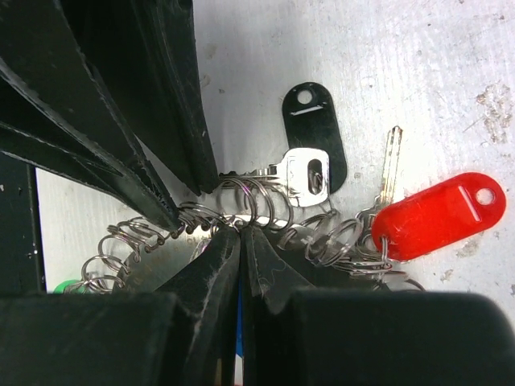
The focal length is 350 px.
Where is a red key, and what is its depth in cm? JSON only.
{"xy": [444, 213], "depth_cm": 13.0}
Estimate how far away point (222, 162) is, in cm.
16.3
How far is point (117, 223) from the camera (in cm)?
18.1
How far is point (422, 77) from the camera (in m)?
0.14
